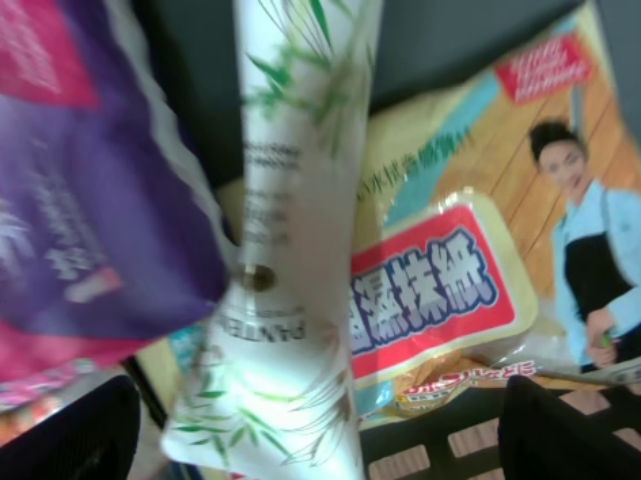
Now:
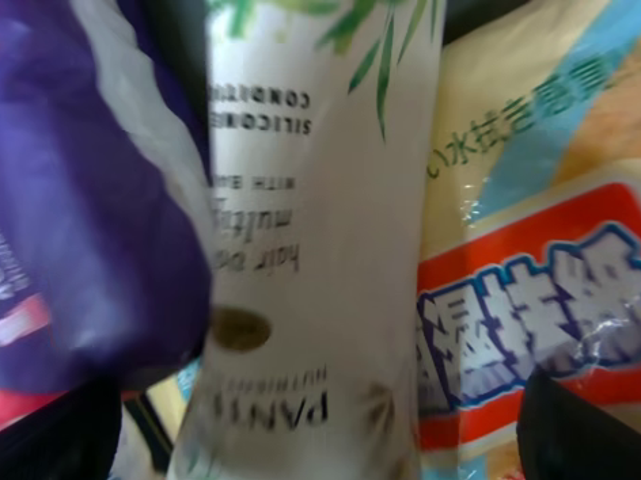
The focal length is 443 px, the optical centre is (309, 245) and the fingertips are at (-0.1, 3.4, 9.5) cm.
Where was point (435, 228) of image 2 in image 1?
[361, 233]
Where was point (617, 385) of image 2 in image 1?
[464, 324]
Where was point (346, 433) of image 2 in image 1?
[314, 346]
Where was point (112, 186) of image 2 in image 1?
[164, 196]
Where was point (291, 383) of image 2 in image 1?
[284, 313]
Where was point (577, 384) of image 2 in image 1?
[443, 327]
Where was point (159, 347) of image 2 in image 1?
[193, 302]
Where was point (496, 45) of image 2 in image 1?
[397, 122]
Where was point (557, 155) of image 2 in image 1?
[431, 188]
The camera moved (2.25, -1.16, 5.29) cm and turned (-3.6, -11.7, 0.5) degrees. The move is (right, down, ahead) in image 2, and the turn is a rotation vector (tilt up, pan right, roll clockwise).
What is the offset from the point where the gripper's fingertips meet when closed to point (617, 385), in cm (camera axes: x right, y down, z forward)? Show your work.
In image 1: (464, 324)
Lens distortion: small
With the camera's turn undone = (464, 324) rotated by (3.6, 11.7, -0.5) degrees = (574, 300)
Shift in y = 300 - 385 = -85 px
Pixels from centre = 300 - 245 = 55 px
Depth = (focal length * move down - pixels from centre * move ahead) / shift = (443 * (-1.16) - 55 * 5.29) / (-85) = (-513.88 - 290.95) / (-85) = -804.83 / (-85) = 9.5 cm
Right of the camera: about 6.7 cm
Down from the camera: about 3.1 cm
Offset = (right, down, depth) - fingertips = (6.7, 3.1, 9.5) - (-0.1, 3.4, 9.5) = (6.8, -0.3, 0.0) cm
Is that point where the fingertips would close? no
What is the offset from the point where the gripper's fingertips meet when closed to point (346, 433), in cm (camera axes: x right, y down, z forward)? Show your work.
In image 1: (314, 346)
Lens distortion: small
With the camera's turn undone = (314, 346) rotated by (3.6, 11.7, -0.5) degrees = (406, 319)
Shift in y = 319 - 433 = -114 px
Pixels from centre = 319 - 245 = 74 px
Depth = (focal length * move down - pixels from centre * move ahead) / shift = (443 * (-1.16) - 74 * 5.29) / (-114) = (-513.88 - 391.46) / (-114) = -905.34 / (-114) = 7.9 cm
Right of the camera = (x - centre x) * depth / focal length = (346 - 309) * 7.9 / 443 = 0.7 cm
Down from the camera = (y - centre y) * depth / focal length = (433 - 245) * 7.9 / 443 = 3.4 cm
Offset = (right, down, depth) - fingertips = (0.7, 3.4, 7.9) - (-0.1, 3.4, 9.5) = (0.8, 0.0, -1.6) cm
Is that point where the fingertips would close? yes
